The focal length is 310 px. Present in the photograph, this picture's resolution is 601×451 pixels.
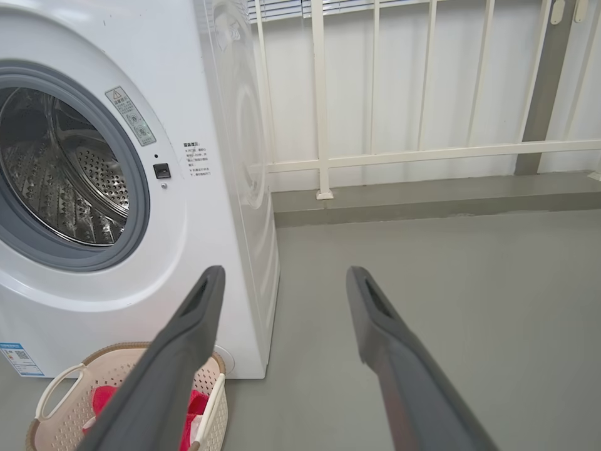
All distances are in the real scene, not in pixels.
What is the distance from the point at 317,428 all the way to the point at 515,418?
14.53 inches

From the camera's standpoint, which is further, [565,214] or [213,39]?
[565,214]

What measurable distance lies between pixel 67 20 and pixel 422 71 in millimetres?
1348

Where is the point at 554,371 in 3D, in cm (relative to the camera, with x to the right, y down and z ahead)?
(53.8, 30.8, 64.6)

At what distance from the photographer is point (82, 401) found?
51.9 cm

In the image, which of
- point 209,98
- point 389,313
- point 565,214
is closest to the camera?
point 389,313

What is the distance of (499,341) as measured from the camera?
73.2cm

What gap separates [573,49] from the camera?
1356mm

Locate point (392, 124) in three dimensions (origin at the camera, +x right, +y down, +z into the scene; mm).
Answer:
(414, -452, 1464)

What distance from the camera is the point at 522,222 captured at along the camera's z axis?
127.3cm

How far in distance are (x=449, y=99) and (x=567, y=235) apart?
0.708 m

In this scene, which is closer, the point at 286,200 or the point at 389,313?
the point at 389,313

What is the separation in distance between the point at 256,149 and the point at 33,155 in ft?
1.838

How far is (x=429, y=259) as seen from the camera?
107.9 cm

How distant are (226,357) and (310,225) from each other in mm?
869

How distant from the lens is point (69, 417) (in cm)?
48.6

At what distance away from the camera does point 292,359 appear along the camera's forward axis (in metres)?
0.716

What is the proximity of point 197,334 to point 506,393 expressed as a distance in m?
0.754

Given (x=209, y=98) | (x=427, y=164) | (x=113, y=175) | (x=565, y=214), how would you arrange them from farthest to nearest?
(x=427, y=164) > (x=565, y=214) > (x=113, y=175) > (x=209, y=98)

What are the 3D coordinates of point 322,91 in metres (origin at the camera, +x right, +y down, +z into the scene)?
(0.083, -0.540, 1.293)

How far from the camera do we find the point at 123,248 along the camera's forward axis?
1.711ft

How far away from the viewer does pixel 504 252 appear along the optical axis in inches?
42.57

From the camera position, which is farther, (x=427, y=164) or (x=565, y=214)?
(x=427, y=164)
